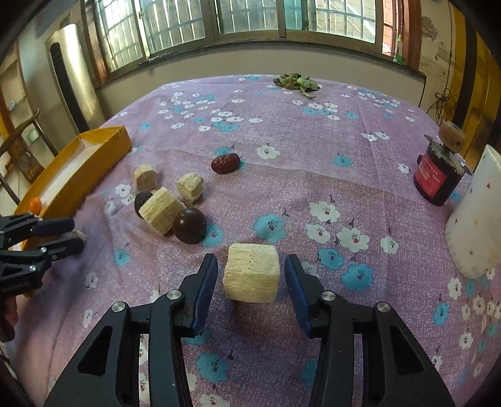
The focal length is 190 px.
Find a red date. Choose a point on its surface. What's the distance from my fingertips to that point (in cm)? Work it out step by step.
Where the fingertips would meet: at (250, 262), depth: about 12.9 cm
Red date: at (225, 163), depth: about 18.6 cm
Ahead = object depth - fingertip depth = 18.6 - 12.9 = 5.7 cm
Right of the fingertips: about -2.4 cm
Down from the fingertips: about -8.1 cm
Distance = sqrt(ahead^2 + right^2 + down^2) = sqrt(5.7^2 + (-2.4)^2 + (-8.1)^2) = 10.2 cm
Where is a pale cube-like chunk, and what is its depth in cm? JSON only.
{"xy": [251, 272], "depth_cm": 9.8}
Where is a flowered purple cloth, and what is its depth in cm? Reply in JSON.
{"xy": [313, 141], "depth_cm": 22.1}
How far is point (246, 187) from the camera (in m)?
0.178
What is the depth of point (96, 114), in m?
1.236
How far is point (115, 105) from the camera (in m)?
1.376
